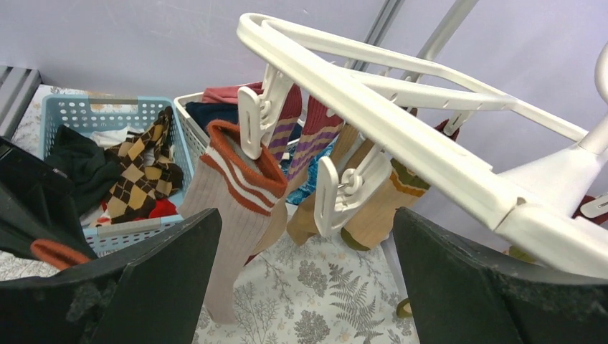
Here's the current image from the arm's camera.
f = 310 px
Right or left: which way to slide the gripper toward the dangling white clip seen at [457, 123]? Right
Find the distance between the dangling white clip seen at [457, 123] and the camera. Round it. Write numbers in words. Forty centimetres
